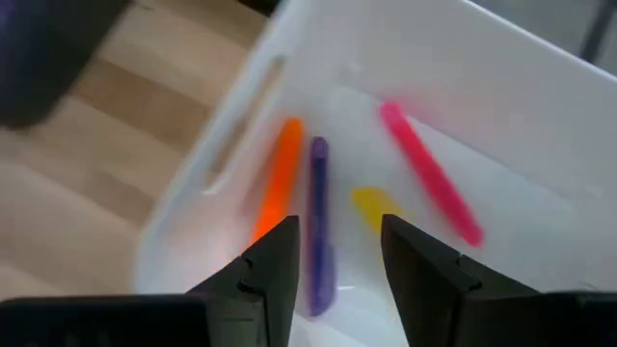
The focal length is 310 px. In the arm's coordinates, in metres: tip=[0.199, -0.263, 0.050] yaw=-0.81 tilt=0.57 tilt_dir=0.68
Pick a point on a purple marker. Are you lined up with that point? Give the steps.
Purple marker: at (320, 222)
Spot straight below the gripper: (329, 231)
Gap right in the picture ≈ -0.005 m
Gap up in the picture ≈ 0.005 m
Picture right, in the arm's axes = (cos(yaw), sin(yaw)) = (cos(-0.81), sin(-0.81)) = (0.689, -0.724)
Picture up, in the arm's axes = (-sin(yaw), cos(yaw)) = (0.724, 0.689)
Move = gap right × picture right + gap up × picture up = -0.005 × (0.689, -0.724) + 0.005 × (0.724, 0.689) = (0.000, 0.007) m
Goal = tip + move = (0.199, -0.263) + (0.000, 0.007) = (0.199, -0.256) m
Distance to move = √(0.000² + 0.007²) = 0.007 m
Lined up (within 0.02 m)? 0.007 < 0.02, so yes
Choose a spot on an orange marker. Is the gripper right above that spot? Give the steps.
Orange marker: at (278, 183)
Spot straight below the gripper: (329, 231)
Gap right in the picture ≈ -0.027 m
Gap up in the picture ≈ 0.024 m
Picture right, in the arm's axes = (cos(yaw), sin(yaw)) = (cos(-0.81), sin(-0.81)) = (0.689, -0.724)
Picture up, in the arm's axes = (-sin(yaw), cos(yaw)) = (0.724, 0.689)
Move = gap right × picture right + gap up × picture up = -0.027 × (0.689, -0.724) + 0.024 × (0.724, 0.689) = (-0.001, 0.036) m
Goal = tip + move = (0.199, -0.263) + (-0.001, 0.036) = (0.198, -0.227) m
Distance to move = √((-0.001)² + 0.036²) = 0.036 m
Lined up (within 0.02 m)? 0.036 ≥ 0.02, so no
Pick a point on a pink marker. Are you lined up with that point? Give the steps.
Pink marker: at (431, 175)
Spot straight below the gripper: (329, 231)
Gap right in the picture ≈ 0.057 m
Gap up in the picture ≈ 0.030 m
Picture right, in the arm's axes = (cos(yaw), sin(yaw)) = (cos(-0.81), sin(-0.81)) = (0.689, -0.724)
Picture up, in the arm's axes = (-sin(yaw), cos(yaw)) = (0.724, 0.689)
Move = gap right × picture right + gap up × picture up = 0.057 × (0.689, -0.724) + 0.030 × (0.724, 0.689) = (0.061, -0.021) m
Goal = tip + move = (0.199, -0.263) + (0.061, -0.021) = (0.260, -0.284) m
Distance to move = √(0.061² + (-0.021)²) = 0.065 m
Lined up (within 0.02 m)? 0.065 ≥ 0.02, so no
